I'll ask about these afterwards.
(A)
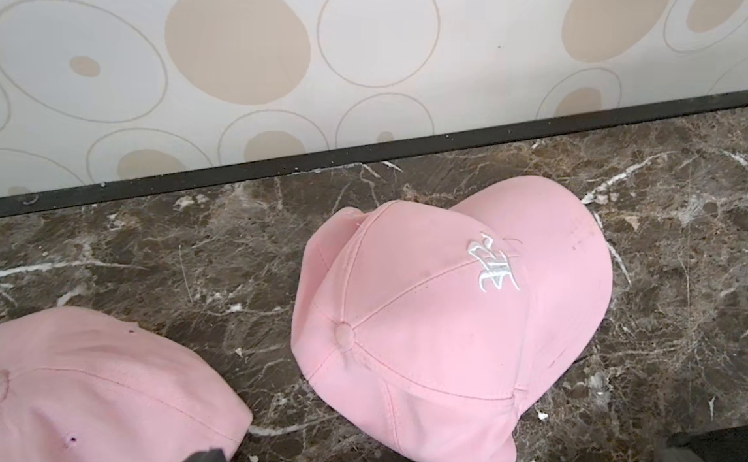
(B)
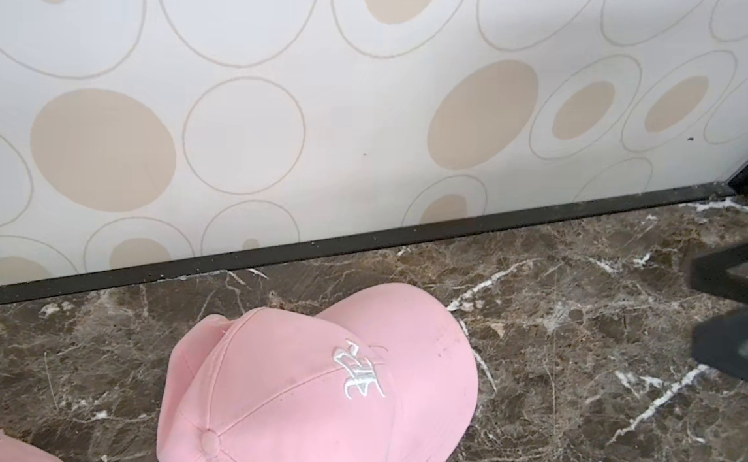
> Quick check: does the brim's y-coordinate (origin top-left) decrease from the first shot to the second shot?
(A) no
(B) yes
(A)
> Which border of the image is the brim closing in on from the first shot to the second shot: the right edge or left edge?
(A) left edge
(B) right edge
(A)
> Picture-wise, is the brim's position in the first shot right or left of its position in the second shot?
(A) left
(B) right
(B)
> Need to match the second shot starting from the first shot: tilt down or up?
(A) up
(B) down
(A)
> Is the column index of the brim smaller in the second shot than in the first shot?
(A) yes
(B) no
(A)
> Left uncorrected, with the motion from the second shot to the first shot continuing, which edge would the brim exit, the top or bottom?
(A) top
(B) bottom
(A)
